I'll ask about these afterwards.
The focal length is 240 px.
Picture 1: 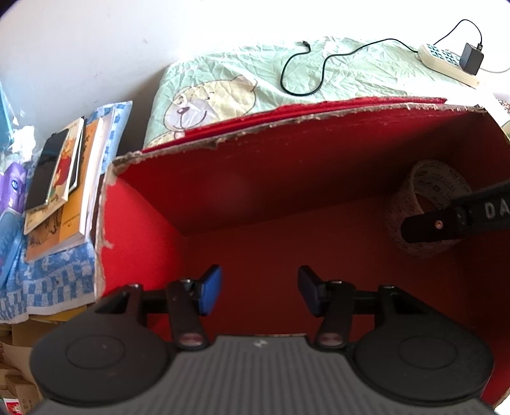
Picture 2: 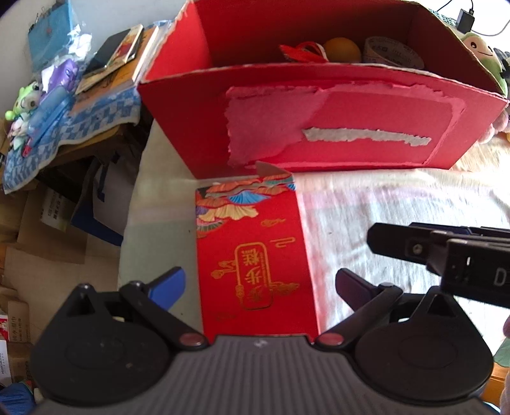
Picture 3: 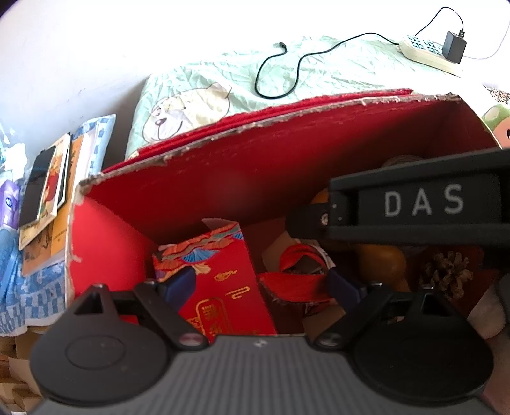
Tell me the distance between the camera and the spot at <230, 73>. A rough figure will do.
About 374 mm
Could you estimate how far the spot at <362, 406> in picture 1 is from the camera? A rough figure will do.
About 35 mm
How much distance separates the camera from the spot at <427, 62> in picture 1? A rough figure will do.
About 324 mm
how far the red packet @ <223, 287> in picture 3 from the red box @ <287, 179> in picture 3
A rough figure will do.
About 89 mm
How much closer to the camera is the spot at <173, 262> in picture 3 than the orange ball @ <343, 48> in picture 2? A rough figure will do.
38 mm
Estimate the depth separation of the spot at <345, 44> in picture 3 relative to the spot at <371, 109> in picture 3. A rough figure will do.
About 258 mm
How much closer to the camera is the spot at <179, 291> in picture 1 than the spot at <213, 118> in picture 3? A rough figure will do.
227 mm
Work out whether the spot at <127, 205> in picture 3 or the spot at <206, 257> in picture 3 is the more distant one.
The spot at <206, 257> in picture 3
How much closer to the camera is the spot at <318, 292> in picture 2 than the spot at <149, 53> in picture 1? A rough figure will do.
123 mm
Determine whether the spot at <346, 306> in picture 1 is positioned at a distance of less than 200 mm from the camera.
Yes
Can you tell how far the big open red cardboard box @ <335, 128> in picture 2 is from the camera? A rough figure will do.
About 155 mm
